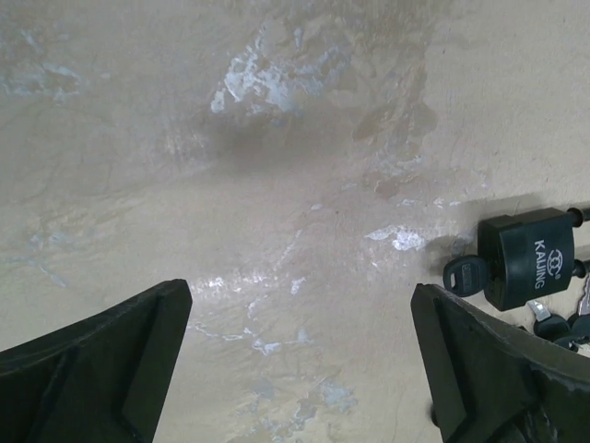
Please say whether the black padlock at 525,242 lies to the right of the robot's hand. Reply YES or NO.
YES
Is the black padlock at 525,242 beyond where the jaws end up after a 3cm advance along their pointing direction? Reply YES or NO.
YES
